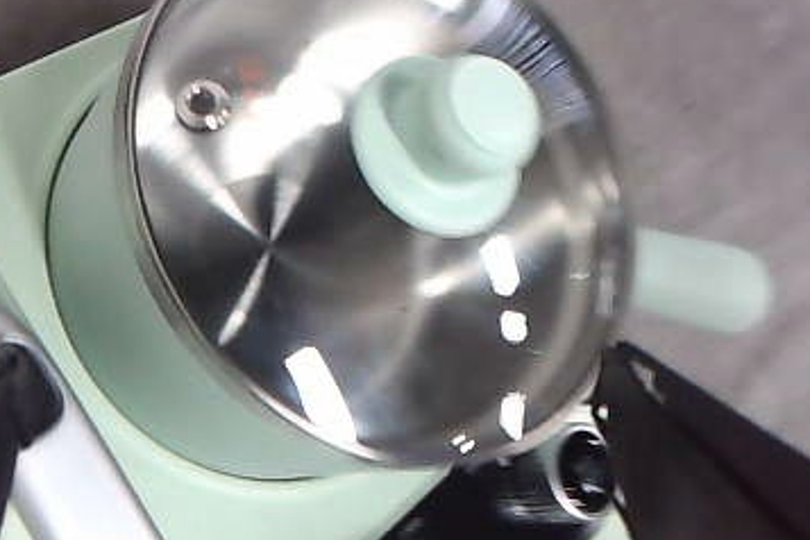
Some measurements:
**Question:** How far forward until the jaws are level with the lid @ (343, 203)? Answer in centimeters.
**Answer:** 13.7

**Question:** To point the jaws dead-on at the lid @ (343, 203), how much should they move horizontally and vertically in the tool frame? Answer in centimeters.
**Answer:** 0.7 right, 3.9 down

